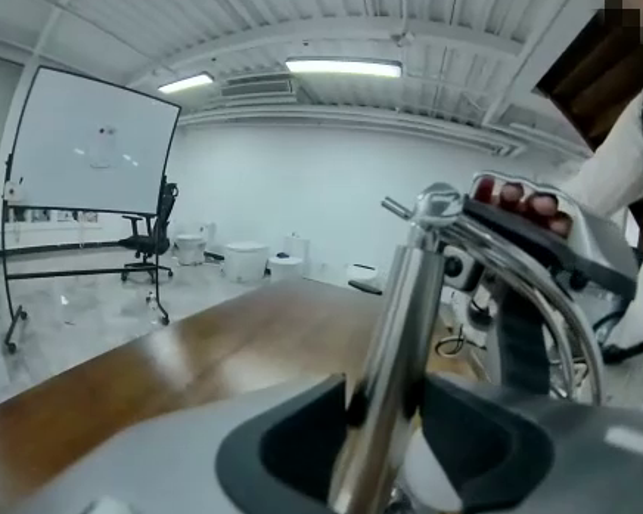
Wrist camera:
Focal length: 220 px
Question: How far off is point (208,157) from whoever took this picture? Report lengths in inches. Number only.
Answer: 126.4

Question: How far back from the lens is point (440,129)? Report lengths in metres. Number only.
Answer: 2.043

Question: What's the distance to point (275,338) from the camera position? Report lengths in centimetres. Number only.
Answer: 40.9

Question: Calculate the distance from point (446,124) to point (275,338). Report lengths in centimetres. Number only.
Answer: 264.5

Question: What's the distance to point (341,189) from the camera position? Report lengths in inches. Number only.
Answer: 106.7

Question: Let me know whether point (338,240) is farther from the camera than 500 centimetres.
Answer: No.

